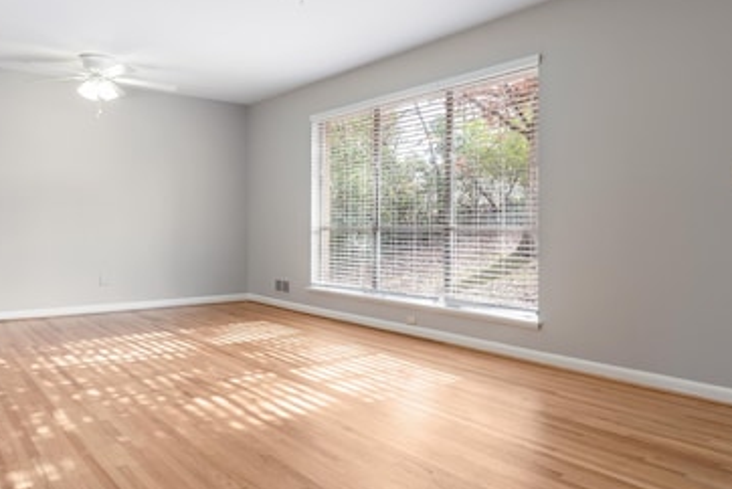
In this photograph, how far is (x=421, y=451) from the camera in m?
2.53

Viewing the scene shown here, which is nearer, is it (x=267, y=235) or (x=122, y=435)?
(x=122, y=435)

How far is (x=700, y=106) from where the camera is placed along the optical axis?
9.82 feet

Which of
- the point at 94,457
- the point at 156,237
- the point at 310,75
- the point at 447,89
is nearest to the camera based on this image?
the point at 94,457

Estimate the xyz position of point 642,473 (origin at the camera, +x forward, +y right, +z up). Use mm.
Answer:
(2144, 1113, -919)

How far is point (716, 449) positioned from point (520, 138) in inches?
101

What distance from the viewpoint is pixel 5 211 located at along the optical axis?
662 cm

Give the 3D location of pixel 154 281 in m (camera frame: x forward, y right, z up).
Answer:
(7.50, -2.52, -0.44)

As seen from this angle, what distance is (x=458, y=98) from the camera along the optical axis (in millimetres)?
4721

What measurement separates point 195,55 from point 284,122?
65.2 inches

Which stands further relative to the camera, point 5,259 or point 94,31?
point 5,259

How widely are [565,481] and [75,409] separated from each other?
2.64 m

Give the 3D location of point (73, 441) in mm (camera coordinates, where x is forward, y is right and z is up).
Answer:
(2894, -1308, -901)

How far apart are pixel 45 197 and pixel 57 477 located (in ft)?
16.7

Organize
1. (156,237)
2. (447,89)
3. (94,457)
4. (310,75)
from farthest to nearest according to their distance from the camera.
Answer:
(156,237)
(310,75)
(447,89)
(94,457)

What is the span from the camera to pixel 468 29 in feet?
14.9

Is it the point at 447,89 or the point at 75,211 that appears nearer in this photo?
the point at 447,89

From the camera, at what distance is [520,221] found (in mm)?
4165

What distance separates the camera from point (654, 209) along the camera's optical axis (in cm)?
324

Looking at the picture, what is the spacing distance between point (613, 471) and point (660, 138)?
205cm

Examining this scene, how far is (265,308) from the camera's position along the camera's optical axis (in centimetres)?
731

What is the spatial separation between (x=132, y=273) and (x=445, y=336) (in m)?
4.29

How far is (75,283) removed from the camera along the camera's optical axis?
702 cm
